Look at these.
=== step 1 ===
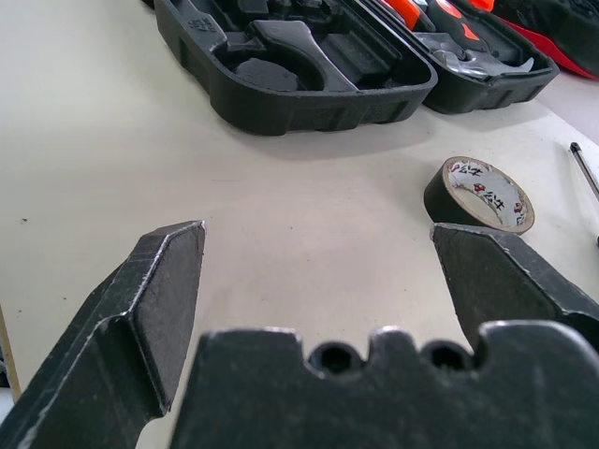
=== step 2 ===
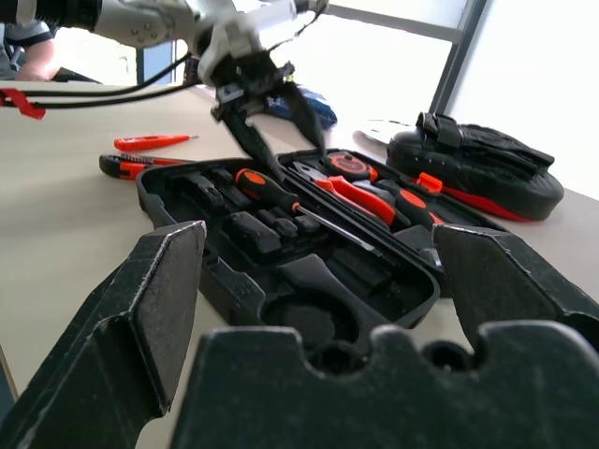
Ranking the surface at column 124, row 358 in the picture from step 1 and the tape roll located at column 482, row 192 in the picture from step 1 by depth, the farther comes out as the tape roll located at column 482, row 192 in the picture from step 1.
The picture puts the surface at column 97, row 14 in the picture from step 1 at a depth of 214 mm.
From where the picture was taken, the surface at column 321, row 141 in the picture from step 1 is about 208 mm away.
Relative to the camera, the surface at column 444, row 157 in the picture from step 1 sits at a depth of 237 mm.
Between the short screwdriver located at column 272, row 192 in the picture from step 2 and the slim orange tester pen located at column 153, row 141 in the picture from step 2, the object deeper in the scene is the slim orange tester pen.
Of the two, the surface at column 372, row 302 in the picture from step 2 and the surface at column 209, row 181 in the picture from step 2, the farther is the surface at column 209, row 181 in the picture from step 2.
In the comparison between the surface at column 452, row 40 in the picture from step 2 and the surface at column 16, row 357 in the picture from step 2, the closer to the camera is the surface at column 16, row 357 in the picture from step 2.
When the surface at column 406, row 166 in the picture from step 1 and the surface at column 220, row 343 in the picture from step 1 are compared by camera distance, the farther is the surface at column 406, row 166 in the picture from step 1.
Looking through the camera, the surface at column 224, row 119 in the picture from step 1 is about 193 mm away.
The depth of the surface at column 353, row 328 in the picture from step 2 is 213 mm.
